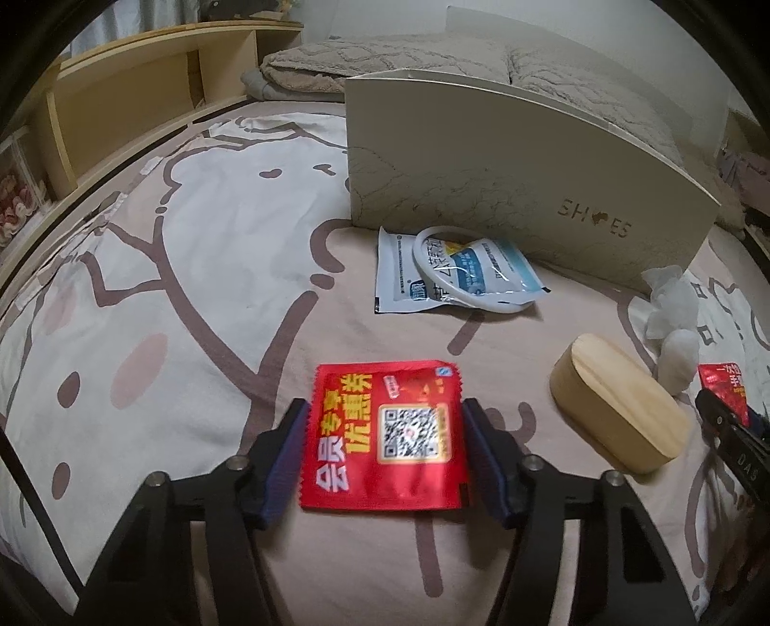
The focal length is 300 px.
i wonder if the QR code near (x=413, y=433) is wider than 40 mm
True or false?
false
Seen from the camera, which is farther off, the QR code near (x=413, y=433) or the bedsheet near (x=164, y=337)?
Looks like the bedsheet.
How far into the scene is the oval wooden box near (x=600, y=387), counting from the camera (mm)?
The depth is 102 mm.
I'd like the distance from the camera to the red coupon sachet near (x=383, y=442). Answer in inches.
That's 4.0 in.
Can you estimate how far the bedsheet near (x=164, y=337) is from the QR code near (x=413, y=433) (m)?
It comes to 0.138 m.
